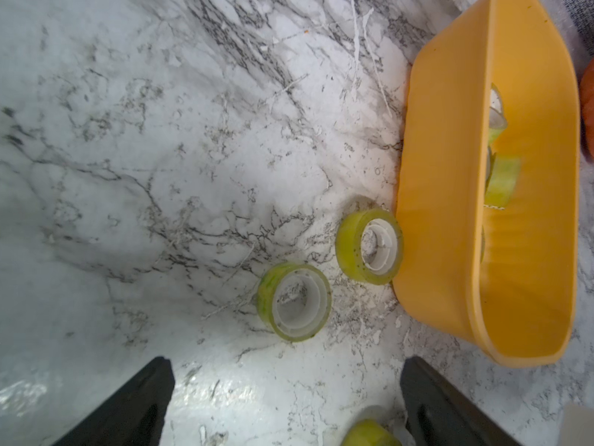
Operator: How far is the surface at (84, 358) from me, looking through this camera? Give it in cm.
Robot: 9.7 cm from the camera.
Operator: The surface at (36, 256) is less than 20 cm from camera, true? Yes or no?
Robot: yes
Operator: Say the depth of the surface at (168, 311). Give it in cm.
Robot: 11.4 cm, roughly.
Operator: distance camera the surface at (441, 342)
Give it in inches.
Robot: 9.0 in from the camera.
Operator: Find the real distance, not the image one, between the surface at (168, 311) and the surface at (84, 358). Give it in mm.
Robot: Approximately 34 mm.
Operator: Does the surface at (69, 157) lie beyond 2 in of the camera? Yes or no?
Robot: yes
